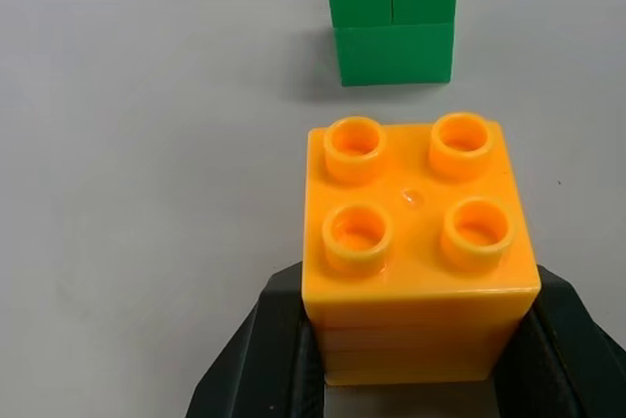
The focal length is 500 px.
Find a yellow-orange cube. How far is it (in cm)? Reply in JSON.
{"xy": [415, 247], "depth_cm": 7.2}
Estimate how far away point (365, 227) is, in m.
0.073
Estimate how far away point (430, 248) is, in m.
0.072
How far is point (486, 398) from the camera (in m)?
0.083
